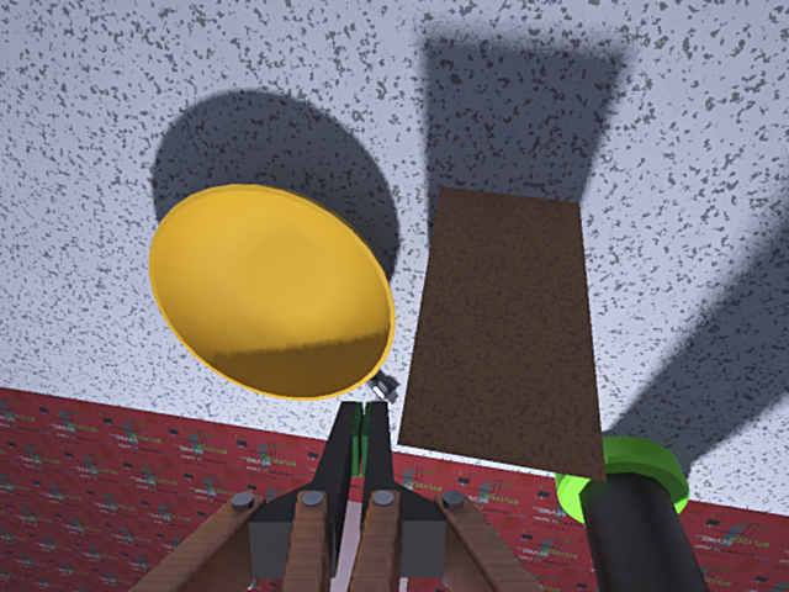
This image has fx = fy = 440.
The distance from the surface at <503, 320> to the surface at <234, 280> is 7 inches.
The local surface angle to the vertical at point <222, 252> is 60°.
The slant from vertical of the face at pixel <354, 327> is 54°.
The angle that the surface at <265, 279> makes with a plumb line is 90°.
